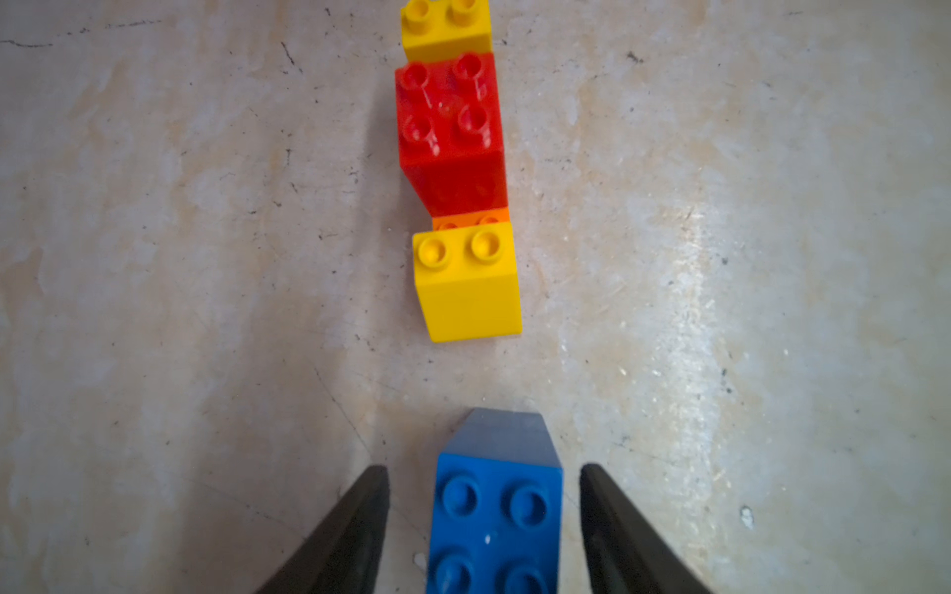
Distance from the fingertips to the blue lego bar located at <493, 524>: 2.2 centimetres.
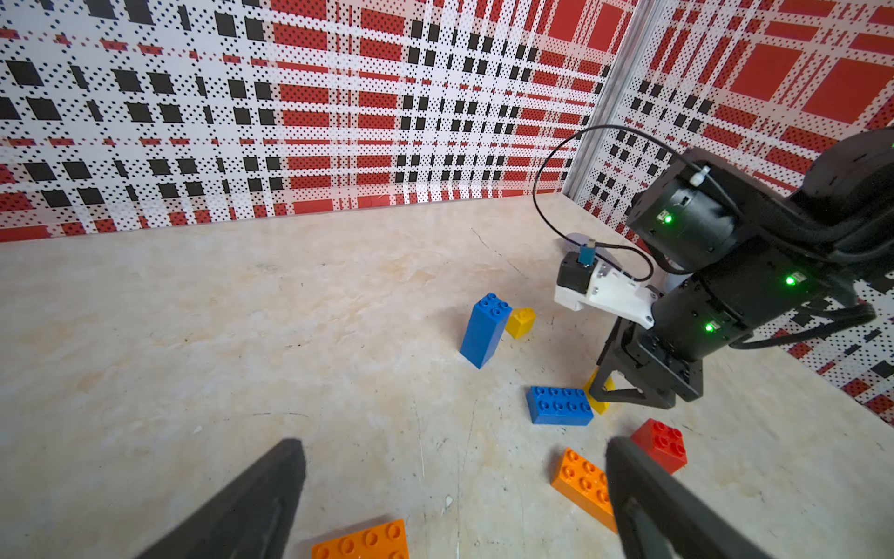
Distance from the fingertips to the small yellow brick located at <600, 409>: 32.2 centimetres.
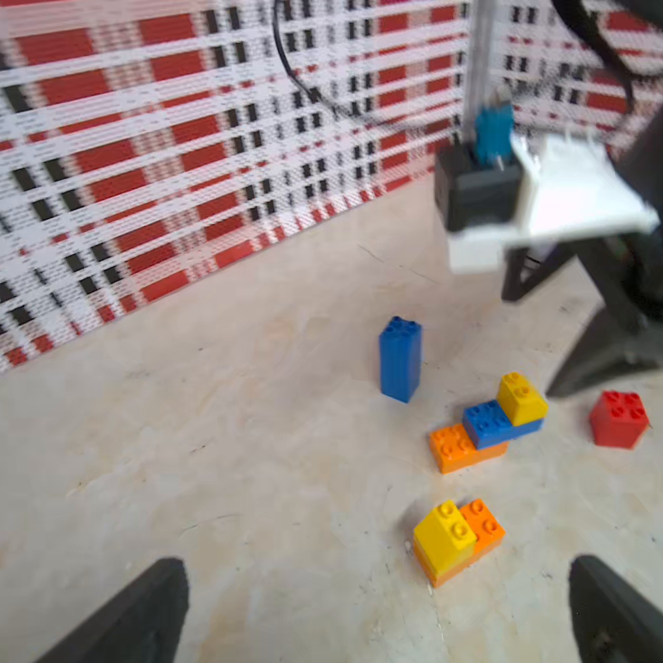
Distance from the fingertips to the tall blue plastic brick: 28.5 centimetres.
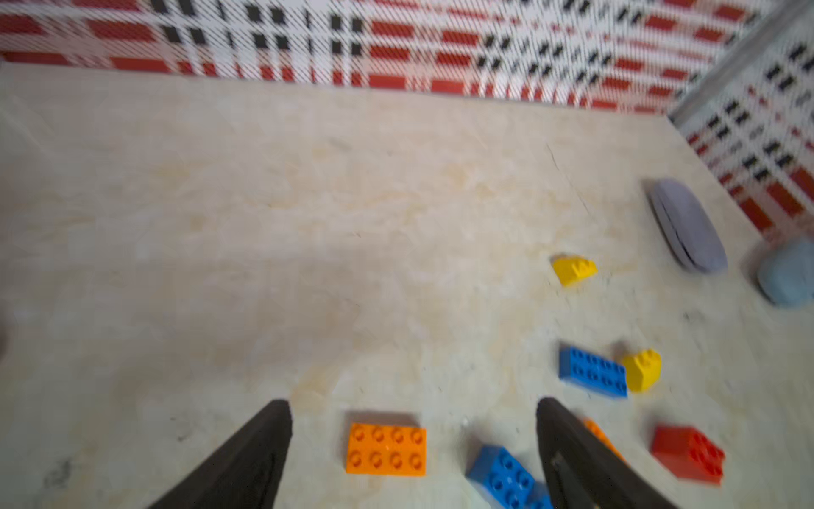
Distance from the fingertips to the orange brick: 16.7 centimetres.
